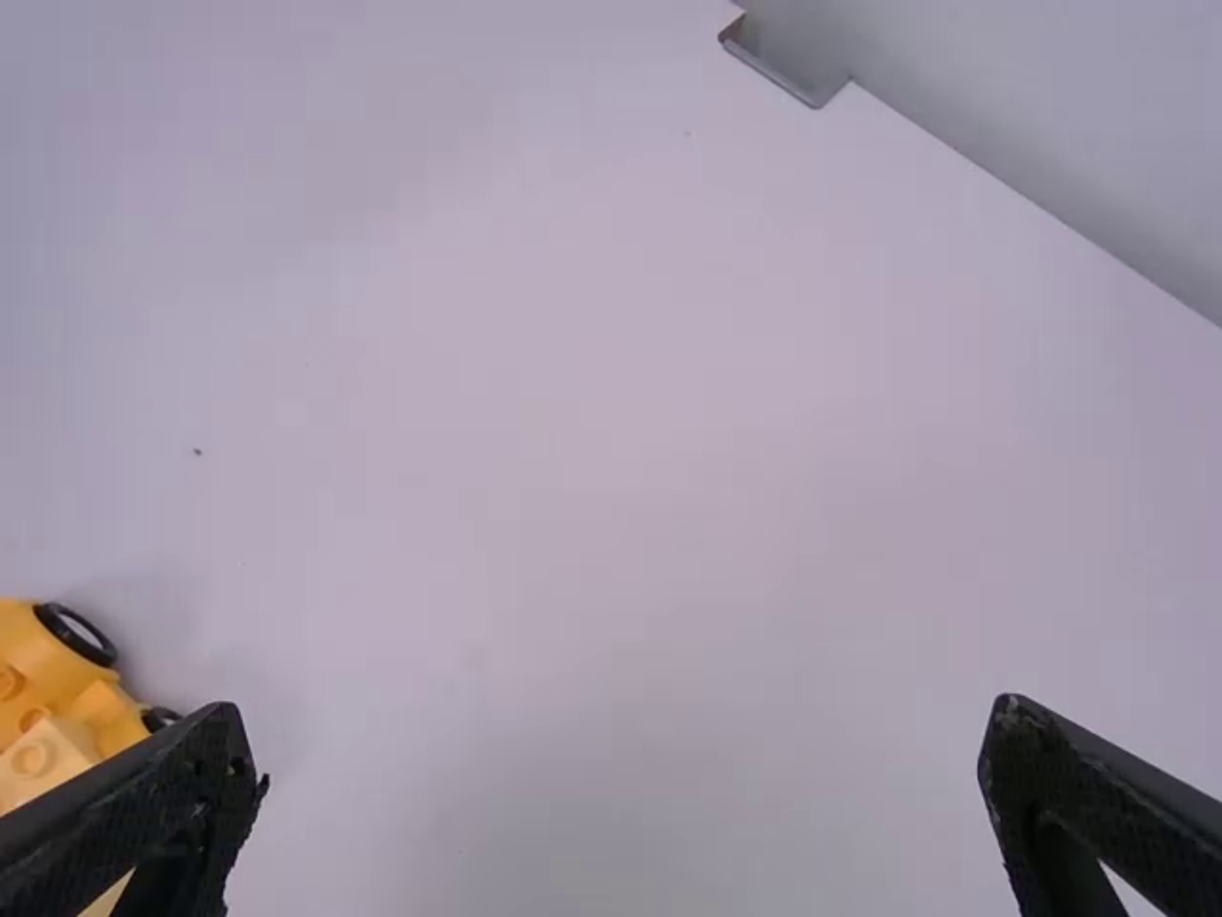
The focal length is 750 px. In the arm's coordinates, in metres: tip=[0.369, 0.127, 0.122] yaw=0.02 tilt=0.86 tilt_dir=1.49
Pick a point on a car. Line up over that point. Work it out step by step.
Car: at (56, 684)
Going straight down, the gripper lands at: (564, 771)
Error right in the picture ≈ -0.149 m
Error up in the picture ≈ 0.023 m
Picture right, in the arm's axes = (cos(yaw), sin(yaw)) = (cos(0.02), sin(0.02)) = (1.000, 0.020)
Picture up, in the arm's axes = (-sin(yaw), cos(yaw)) = (-0.020, 1.000)
Move = error right × picture right + error up × picture up = -0.149 × (1.000, 0.020) + 0.023 × (-0.020, 1.000) = (-0.149, 0.020) m
Target = tip + move = (0.369, 0.127) + (-0.149, 0.020) = (0.220, 0.147) m
Length of the move = √((-0.149)² + 0.020²) = 0.150 m
Already lined up (within 0.02 m)? 0.150 ≥ 0.02, so no
